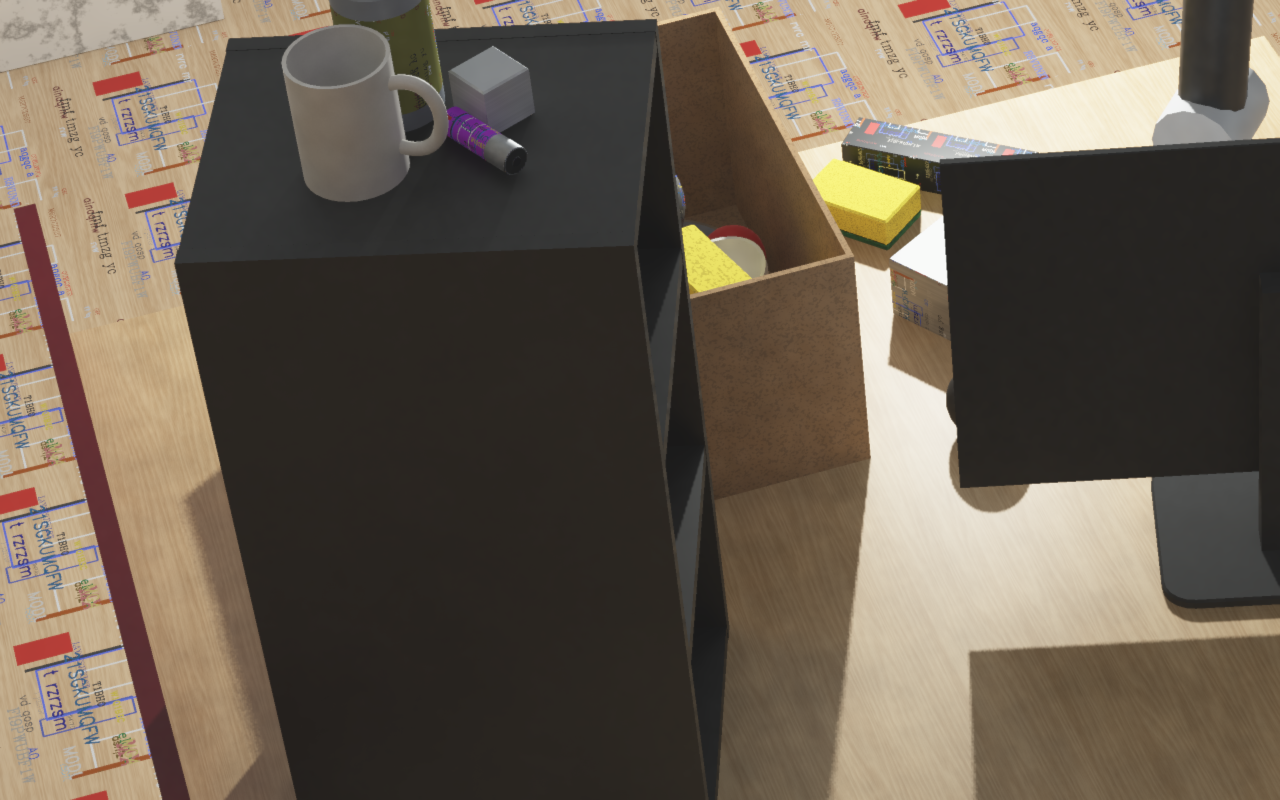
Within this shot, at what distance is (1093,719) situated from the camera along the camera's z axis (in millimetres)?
3057

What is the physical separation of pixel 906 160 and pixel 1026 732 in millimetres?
703

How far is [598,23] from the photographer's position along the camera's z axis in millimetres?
2786

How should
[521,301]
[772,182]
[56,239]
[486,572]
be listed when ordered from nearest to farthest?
[521,301] → [486,572] → [772,182] → [56,239]

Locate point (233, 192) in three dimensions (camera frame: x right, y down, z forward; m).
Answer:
(-0.278, -0.142, 2.679)

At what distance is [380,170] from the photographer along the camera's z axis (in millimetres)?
2649

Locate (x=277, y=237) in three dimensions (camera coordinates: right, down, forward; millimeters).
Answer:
(-244, -109, 2636)

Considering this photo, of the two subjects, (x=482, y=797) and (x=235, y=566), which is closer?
(x=482, y=797)

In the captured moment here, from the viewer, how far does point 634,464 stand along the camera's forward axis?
2.72 m

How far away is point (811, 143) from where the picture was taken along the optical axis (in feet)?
15.81

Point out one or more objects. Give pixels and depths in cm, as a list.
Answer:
- battery (485, 141): 266.2 cm
- mug (353, 112): 261.1 cm

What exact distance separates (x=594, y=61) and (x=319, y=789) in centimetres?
60.7

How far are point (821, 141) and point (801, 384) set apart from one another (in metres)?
1.61

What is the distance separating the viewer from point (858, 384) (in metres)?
3.26

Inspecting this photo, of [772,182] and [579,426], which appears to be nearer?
[579,426]

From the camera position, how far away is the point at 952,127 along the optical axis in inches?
143.72

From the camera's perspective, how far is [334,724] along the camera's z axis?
2.91 meters

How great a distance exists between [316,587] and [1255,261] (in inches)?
30.26
